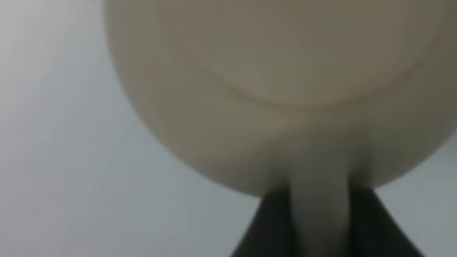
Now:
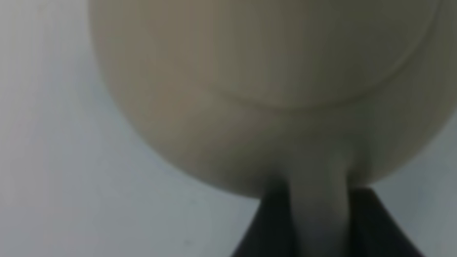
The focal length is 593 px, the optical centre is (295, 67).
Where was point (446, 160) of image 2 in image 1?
out of view
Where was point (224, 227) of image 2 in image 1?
hidden
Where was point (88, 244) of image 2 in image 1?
hidden
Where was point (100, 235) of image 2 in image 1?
hidden
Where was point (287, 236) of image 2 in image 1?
on the gripper
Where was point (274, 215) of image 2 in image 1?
on the gripper
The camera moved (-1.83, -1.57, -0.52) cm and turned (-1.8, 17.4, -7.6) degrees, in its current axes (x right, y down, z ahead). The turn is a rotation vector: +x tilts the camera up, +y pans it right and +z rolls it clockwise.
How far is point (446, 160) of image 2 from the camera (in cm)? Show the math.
Same point in image 1: out of view, so can't triangulate
Depth by eye ≈ 29.9 cm
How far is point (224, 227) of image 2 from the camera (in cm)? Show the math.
Same point in image 1: hidden, so can't triangulate
Depth by eye ≈ 26.0 cm
